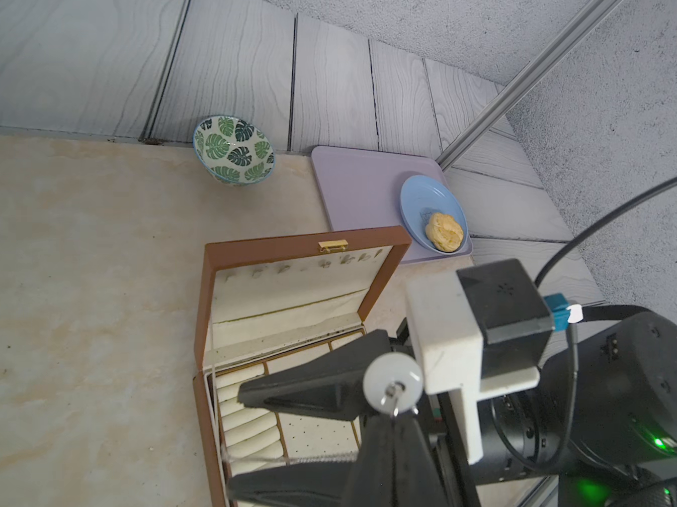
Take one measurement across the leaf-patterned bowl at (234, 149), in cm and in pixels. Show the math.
Actual span: about 10.5 cm
Edge pixels: (210, 172), (255, 127)
Span in pixels = sqrt((255 - 210)^2 + (172 - 127)^2) = 64 px
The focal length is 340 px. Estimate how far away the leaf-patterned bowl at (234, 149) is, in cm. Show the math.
Distance = focal length * actual span / span in pixels = 340 * 10.5 / 64 = 55.8 cm
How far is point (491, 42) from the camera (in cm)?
66.2
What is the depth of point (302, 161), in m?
0.669
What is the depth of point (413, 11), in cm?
54.4
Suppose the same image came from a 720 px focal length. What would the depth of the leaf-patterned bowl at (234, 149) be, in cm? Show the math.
Distance = focal length * actual span / span in pixels = 720 * 10.5 / 64 = 118.1 cm
